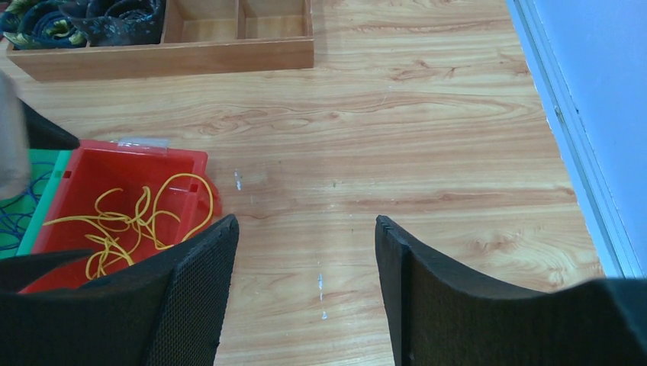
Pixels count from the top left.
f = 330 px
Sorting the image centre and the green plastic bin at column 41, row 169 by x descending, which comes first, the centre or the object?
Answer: The centre.
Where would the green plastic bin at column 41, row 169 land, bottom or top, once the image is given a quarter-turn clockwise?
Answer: Top.
